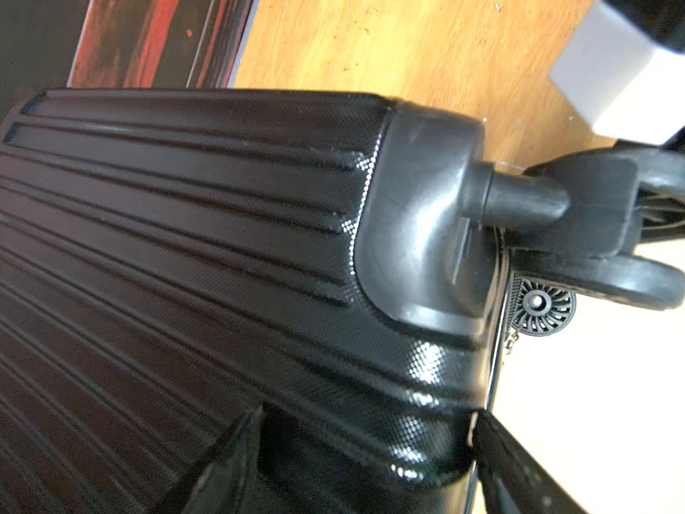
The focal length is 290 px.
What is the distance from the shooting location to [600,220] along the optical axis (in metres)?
0.080

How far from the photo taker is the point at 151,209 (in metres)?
0.130

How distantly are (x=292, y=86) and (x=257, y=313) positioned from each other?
1.145 ft

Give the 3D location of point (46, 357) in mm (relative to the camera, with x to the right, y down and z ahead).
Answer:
(-149, 47, 150)

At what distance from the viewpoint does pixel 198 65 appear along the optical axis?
41.2 centimetres

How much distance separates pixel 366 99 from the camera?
0.091 m

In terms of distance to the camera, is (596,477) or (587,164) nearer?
(587,164)

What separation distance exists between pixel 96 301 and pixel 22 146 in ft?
0.411

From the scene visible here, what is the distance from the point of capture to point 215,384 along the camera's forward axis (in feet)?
0.347

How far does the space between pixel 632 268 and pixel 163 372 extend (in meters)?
0.169

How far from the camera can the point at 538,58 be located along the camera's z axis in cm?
25.9

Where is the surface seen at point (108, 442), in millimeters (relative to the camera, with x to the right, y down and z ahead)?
(-99, 73, 125)

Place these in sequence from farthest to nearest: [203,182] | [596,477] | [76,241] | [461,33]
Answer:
1. [461,33]
2. [596,477]
3. [76,241]
4. [203,182]

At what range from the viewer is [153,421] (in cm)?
11.6

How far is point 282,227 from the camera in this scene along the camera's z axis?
99 millimetres

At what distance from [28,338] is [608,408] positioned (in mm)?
389

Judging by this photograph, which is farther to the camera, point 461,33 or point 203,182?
point 461,33
